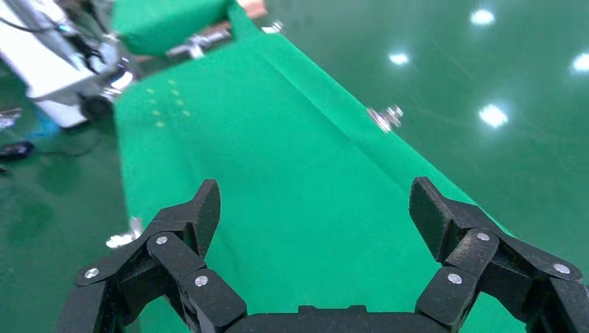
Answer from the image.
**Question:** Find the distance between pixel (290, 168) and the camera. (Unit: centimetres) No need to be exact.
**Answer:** 64 centimetres.

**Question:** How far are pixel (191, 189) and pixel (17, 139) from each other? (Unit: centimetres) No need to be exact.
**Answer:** 215 centimetres.

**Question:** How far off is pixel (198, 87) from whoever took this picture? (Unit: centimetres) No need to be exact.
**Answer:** 90 centimetres.

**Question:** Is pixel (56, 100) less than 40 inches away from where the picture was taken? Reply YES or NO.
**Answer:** NO.

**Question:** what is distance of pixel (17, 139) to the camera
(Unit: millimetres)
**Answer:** 2014 millimetres.

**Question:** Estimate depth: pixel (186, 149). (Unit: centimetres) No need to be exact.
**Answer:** 74 centimetres.

